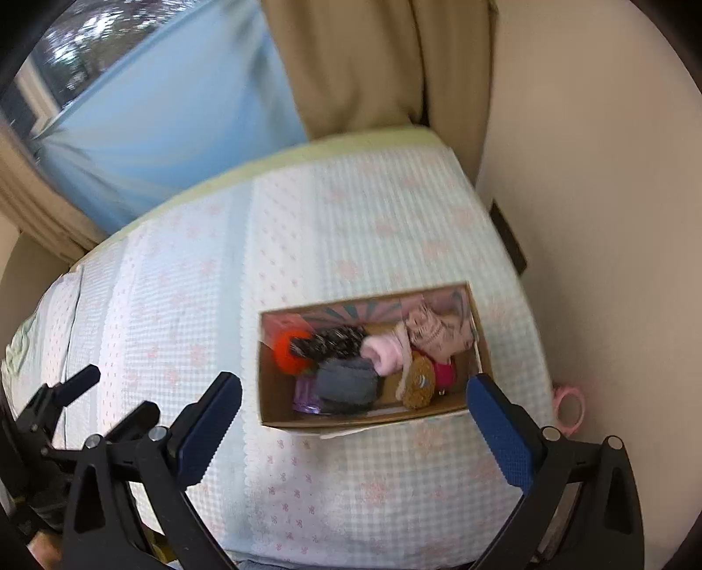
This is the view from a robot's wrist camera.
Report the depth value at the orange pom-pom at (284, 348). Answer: The camera is 39.1 cm from the orange pom-pom at (284, 348).
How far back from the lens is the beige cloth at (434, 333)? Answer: Estimated at 34.9 cm.
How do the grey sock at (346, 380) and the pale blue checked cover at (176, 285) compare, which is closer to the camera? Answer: The nearer one is the grey sock.
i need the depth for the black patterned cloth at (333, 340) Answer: Depth: 39.9 cm.
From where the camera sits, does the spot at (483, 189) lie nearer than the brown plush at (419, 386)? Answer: No.
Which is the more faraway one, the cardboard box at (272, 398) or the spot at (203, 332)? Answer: The spot at (203, 332), I'd say.
